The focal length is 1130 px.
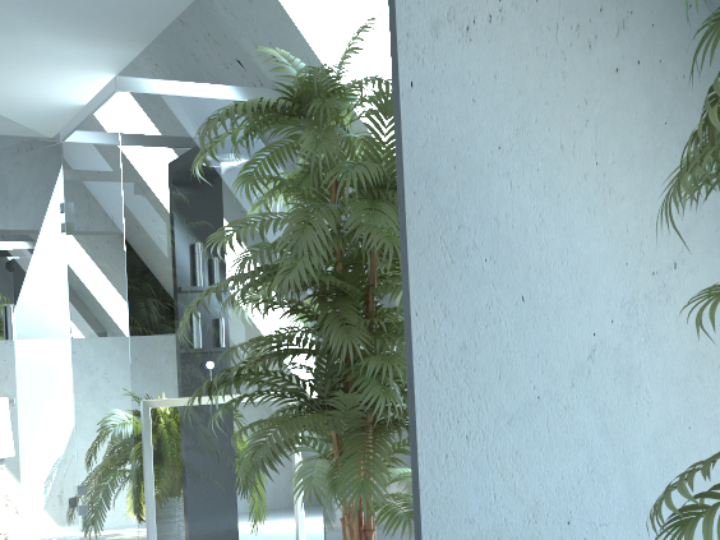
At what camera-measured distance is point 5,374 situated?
2039 mm

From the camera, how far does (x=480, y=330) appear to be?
8.09 feet

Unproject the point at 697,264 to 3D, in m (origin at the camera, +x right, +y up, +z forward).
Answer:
(0.83, 0.01, 2.76)

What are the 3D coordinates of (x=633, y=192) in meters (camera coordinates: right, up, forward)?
(0.66, 0.19, 2.69)

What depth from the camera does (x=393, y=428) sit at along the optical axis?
2.36m

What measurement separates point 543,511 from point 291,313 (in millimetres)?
738

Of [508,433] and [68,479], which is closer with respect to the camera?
[68,479]

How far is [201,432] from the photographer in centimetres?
218

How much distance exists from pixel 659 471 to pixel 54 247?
148 centimetres

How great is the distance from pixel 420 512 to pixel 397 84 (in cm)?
91

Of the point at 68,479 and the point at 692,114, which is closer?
the point at 68,479

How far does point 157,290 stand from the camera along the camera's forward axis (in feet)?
7.14

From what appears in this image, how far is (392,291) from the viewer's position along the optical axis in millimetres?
2397

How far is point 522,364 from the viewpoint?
2.50 metres

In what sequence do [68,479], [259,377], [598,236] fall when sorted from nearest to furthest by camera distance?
[68,479] < [259,377] < [598,236]

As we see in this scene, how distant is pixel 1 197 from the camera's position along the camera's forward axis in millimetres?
2070

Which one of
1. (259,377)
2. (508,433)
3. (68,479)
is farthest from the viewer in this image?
(508,433)

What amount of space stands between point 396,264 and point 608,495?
750 millimetres

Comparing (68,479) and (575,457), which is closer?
(68,479)

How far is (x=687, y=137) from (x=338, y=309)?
3.43 ft

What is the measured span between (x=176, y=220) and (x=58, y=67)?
1.13 ft

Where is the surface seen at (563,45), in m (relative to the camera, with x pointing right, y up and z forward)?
(0.47, 0.52, 2.64)

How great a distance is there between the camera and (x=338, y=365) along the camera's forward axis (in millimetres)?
2323
